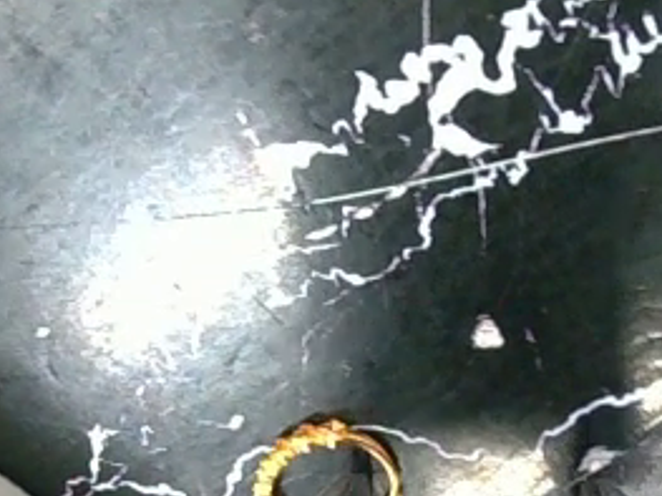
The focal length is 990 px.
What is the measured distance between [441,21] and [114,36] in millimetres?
41

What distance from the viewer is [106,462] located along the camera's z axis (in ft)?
0.506

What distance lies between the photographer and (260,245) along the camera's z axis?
0.140m

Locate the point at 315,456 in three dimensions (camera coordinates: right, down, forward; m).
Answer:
(-0.002, 0.032, 0.150)

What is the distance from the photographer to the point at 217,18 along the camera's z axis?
131 millimetres

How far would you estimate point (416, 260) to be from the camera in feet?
0.453

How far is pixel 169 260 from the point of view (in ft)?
0.467

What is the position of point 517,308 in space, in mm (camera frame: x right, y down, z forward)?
(26, 9, 138)

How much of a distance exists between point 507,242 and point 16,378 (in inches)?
2.93

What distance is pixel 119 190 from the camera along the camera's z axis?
14.0 cm

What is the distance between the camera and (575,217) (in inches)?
5.25

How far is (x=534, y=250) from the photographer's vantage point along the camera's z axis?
0.445 feet

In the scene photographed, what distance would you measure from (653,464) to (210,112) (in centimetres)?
8.2

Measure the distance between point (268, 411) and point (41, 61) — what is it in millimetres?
56
